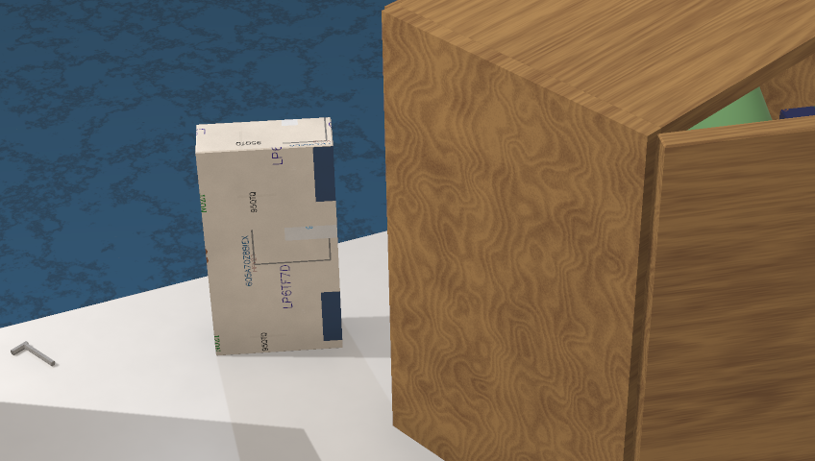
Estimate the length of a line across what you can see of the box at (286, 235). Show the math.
Real size ≈ 9.4 cm
Edges: (205, 240), (336, 232)
Size in pixels = √((336 - 205)² + (240 - 232)²) = 131 px
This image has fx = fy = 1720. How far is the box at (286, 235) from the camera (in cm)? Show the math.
Depth = focal length × real size / size in pixels = 1720 × 9.4 / 131 = 123.4 cm
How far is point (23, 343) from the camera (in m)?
1.30
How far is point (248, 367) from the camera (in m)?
1.28
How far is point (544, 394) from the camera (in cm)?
107.7
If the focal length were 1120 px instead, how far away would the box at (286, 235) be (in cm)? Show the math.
Depth = focal length × real size / size in pixels = 1120 × 9.4 / 131 = 80.4 cm
